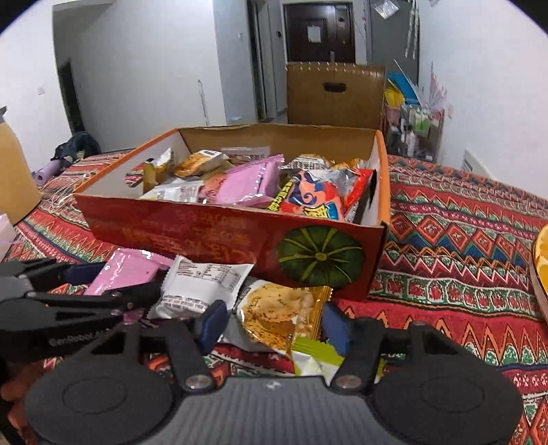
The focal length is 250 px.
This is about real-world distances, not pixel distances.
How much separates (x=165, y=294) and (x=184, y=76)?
2.914m

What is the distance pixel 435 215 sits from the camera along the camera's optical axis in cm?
25.3

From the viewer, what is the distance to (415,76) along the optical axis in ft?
6.170

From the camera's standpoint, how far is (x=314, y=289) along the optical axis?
0.173 metres

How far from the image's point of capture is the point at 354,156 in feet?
1.035

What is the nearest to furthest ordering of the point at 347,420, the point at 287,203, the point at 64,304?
the point at 347,420 → the point at 64,304 → the point at 287,203

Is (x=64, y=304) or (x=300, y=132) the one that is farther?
(x=300, y=132)

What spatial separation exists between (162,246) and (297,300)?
132 mm

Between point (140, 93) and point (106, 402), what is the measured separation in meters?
3.512

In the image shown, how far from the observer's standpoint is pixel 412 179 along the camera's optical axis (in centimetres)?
32.5

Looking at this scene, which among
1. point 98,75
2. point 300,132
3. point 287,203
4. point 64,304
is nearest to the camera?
point 64,304

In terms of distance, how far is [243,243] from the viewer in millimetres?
175

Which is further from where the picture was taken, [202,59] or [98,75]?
[98,75]

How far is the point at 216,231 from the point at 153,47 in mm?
3197

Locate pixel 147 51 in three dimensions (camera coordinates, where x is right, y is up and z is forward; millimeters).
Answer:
(-1504, 2290, 2024)

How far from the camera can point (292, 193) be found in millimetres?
236

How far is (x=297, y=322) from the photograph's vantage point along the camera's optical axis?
0.508 ft

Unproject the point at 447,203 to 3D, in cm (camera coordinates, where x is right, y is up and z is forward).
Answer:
(22.4, 5.6, 27.4)

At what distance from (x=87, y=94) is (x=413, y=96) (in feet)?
14.260

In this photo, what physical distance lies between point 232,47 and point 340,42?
215.6cm

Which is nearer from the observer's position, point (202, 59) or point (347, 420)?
point (347, 420)

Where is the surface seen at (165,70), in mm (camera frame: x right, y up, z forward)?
(-1248, 2006, 2172)

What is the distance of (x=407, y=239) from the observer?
0.752 feet
